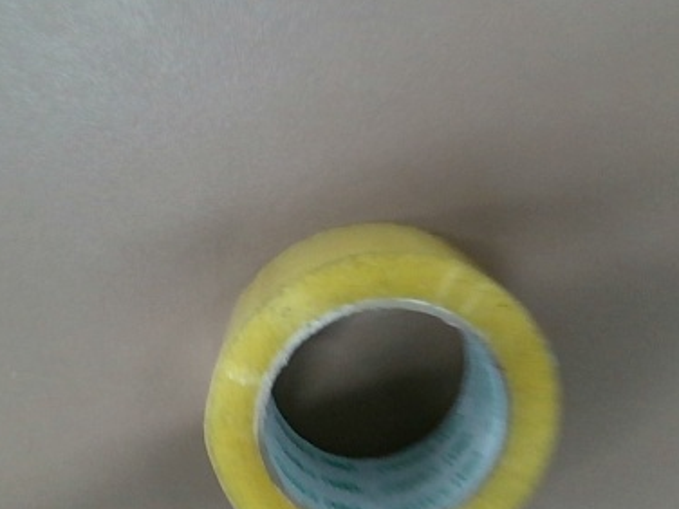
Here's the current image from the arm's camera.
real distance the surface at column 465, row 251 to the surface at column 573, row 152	49mm.
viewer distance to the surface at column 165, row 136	229mm.
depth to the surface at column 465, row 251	246mm.
